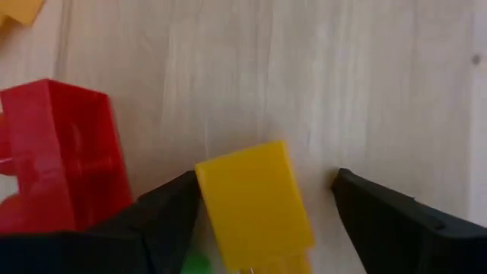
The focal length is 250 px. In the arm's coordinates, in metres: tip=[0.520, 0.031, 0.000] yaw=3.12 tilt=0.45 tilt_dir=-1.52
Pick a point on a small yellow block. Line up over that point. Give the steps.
Small yellow block: pixel (246, 179)
Where the gripper would land: (268, 180)
Offset right in the picture ~ -0.009 m
Offset up in the picture ~ 0.003 m
Picture right, in the arm's axes = (cos(yaw), sin(yaw)) = (cos(3.12), sin(3.12)) = (-1.000, 0.022)
Picture up, in the arm's axes = (-sin(yaw), cos(yaw)) = (-0.022, -1.000)
Move = offset right * picture right + offset up * picture up = -0.009 * (-1.000, 0.022) + 0.003 * (-0.022, -1.000) = (0.009, -0.003) m
Goal = tip + move = (0.520, 0.031) + (0.009, -0.003) = (0.529, 0.028) m
Length of the move = sqrt(0.009**2 + (-0.003)**2) = 0.009 m
Already lined up (within 0.02 m)? 0.009 < 0.02, so yes
